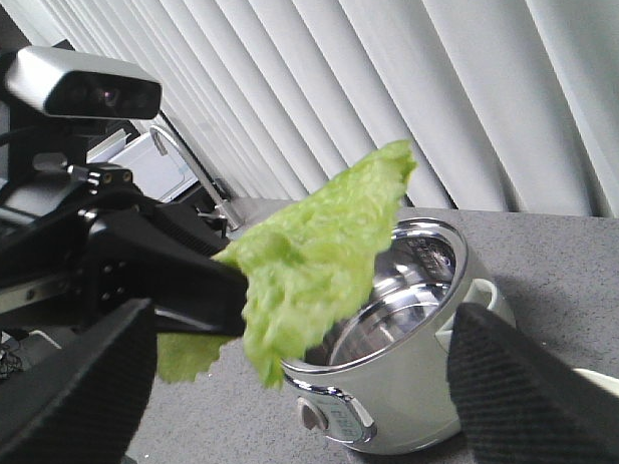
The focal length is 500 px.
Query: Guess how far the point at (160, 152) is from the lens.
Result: 170.8 centimeters.
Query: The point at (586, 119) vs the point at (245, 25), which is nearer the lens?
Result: The point at (586, 119).
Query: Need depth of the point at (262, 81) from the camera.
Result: 113.3 centimeters.
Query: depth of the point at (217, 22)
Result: 109.1 centimeters.
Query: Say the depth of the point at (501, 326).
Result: 10.4 centimeters.
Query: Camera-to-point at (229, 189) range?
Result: 177.4 centimeters.
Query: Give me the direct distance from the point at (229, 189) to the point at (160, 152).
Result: 26.8 centimeters.
